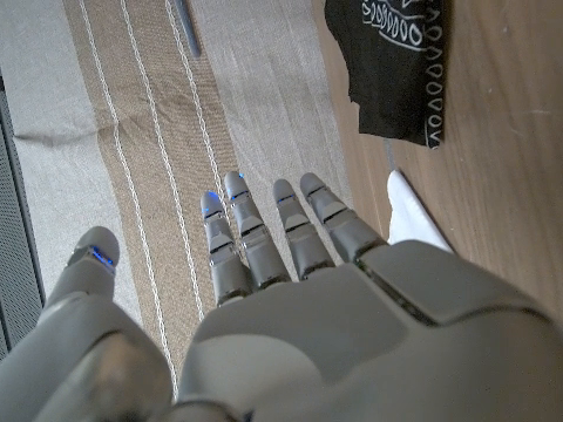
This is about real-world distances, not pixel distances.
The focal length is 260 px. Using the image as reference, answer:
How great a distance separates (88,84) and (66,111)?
8.5 centimetres

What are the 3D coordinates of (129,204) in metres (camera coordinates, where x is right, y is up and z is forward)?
(-0.358, 0.014, 0.565)

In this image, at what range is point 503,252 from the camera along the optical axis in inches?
6.76

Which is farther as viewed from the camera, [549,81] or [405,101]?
[405,101]

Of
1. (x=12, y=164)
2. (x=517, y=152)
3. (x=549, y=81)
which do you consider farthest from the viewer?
(x=12, y=164)

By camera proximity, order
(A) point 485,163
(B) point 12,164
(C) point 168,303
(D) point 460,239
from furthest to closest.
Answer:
(B) point 12,164
(C) point 168,303
(D) point 460,239
(A) point 485,163

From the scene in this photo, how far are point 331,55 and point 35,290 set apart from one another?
1.519 meters

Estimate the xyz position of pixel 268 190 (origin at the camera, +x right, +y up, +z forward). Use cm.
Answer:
(-3.3, 4.0, 55.6)

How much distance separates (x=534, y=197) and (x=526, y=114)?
35mm

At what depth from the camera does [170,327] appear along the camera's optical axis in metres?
0.550

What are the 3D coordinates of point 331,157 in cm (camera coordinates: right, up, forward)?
(9.8, 10.2, 57.2)

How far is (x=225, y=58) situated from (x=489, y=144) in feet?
1.790

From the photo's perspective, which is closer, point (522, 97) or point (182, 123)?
point (522, 97)

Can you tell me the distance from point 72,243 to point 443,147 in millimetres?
744

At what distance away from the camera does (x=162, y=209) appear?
56.0 cm

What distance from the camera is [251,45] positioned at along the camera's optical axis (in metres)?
0.576

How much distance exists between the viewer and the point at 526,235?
153 millimetres

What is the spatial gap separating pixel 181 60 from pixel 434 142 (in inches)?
22.31

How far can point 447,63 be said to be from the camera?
0.183 meters

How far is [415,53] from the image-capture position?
0.562 ft

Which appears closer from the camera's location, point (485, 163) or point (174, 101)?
point (485, 163)

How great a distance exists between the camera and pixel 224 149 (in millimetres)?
557

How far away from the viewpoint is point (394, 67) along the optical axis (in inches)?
7.33
